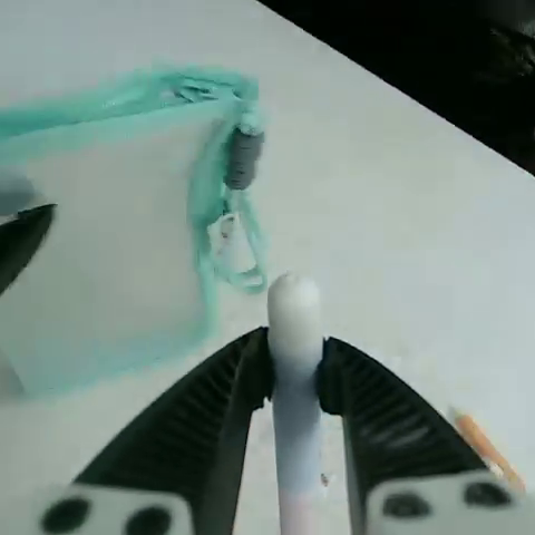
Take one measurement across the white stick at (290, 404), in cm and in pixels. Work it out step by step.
Physical size: about 1.3 cm
Endpoints: (272, 404), (319, 404)
Size in the image = 319 - 272 = 47 px
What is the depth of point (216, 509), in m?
0.087
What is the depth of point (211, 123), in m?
0.218
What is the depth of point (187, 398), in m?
0.106
